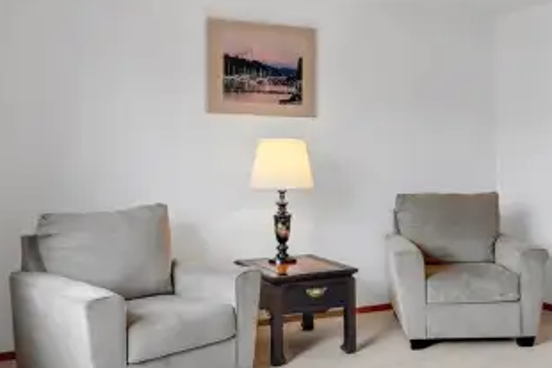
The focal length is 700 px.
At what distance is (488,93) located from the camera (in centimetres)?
527

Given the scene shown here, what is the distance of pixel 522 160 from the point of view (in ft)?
16.5

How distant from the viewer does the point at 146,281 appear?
144 inches

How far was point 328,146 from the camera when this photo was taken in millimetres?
4764

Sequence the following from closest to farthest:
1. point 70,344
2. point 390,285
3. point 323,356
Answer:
point 70,344, point 323,356, point 390,285

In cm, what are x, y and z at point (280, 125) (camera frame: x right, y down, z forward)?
(4, -39, 463)

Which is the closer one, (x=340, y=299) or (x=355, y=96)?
(x=340, y=299)

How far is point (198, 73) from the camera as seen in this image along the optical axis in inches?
174

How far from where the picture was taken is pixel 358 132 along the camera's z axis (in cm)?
486

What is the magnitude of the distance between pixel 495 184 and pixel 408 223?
121 centimetres

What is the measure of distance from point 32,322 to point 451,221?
8.21 ft

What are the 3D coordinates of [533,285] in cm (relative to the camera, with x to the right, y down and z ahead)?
(146, 58, 386)

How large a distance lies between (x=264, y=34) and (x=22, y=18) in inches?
56.2

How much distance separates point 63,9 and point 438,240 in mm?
2628

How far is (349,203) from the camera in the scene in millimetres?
4817

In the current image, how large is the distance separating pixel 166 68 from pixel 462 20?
7.49 ft

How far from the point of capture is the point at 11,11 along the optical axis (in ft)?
13.2

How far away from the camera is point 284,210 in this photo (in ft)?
13.9

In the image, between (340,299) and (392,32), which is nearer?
(340,299)

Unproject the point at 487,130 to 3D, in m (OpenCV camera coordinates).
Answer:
(1.63, -0.41, 5.27)

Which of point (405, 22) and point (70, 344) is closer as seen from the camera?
point (70, 344)

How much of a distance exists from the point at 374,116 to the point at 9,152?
2.33 m

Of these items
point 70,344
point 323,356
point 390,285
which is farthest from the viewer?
point 390,285
